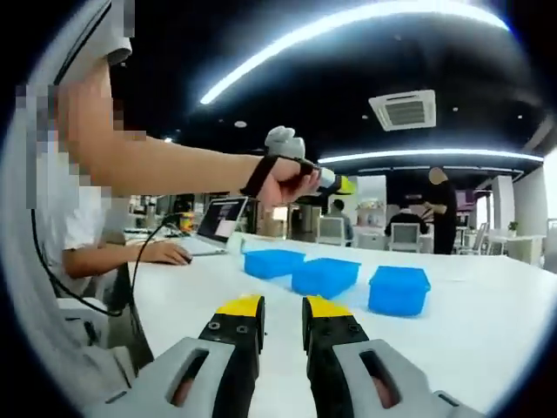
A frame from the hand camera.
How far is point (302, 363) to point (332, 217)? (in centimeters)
270.2 centimeters
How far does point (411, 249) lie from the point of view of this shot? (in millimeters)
2093 millimeters
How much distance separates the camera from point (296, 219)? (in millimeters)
4985 millimeters
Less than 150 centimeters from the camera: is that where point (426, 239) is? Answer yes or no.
No
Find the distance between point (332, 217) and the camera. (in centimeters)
274.6 centimeters
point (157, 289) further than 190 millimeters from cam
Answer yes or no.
Yes
